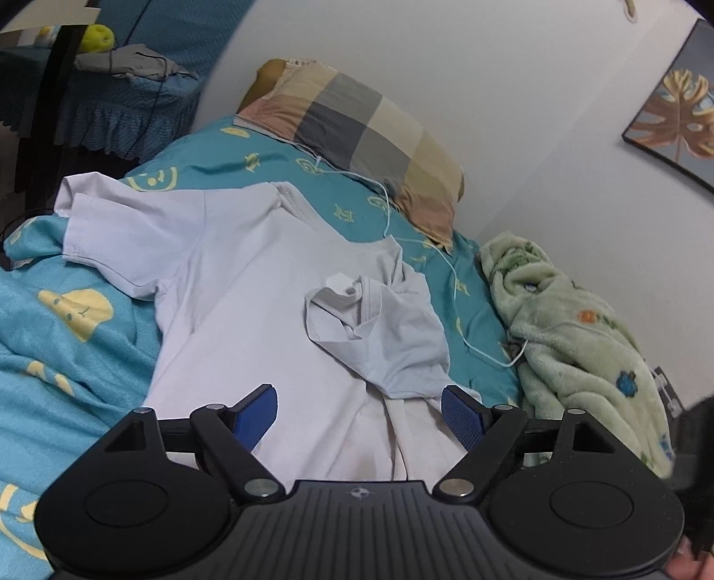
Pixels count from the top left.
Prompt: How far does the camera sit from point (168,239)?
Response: 27.4 cm.

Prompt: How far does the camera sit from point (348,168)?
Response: 82.9 cm.

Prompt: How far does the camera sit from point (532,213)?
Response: 118.8 cm.

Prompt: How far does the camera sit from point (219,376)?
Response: 20.1 cm.

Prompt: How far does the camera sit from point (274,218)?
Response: 42.7 cm.

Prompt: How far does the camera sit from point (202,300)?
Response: 24.3 cm.

